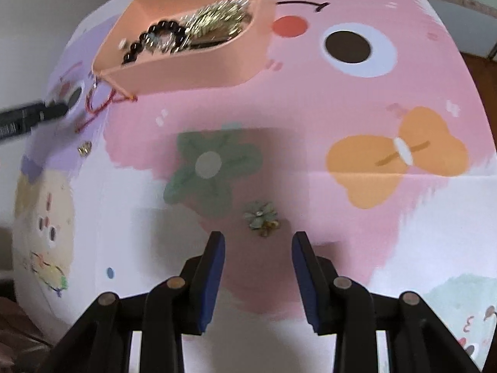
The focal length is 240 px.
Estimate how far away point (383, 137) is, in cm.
14.5
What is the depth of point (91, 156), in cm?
21.0
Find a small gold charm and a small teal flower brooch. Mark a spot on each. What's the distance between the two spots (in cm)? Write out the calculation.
Small gold charm: at (84, 150), depth ≈ 21.4 cm
Small teal flower brooch: at (262, 216), depth ≈ 15.1 cm
Offset across the image ≈ 20.6 cm
Depth offset = 21.4 - 15.1 = 6.3 cm
Distance = √(offset across the image² + depth offset²) = √(20.6² + 6.3²) = 21.5 cm
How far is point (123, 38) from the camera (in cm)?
20.9
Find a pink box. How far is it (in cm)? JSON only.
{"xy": [230, 63], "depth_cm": 15.6}
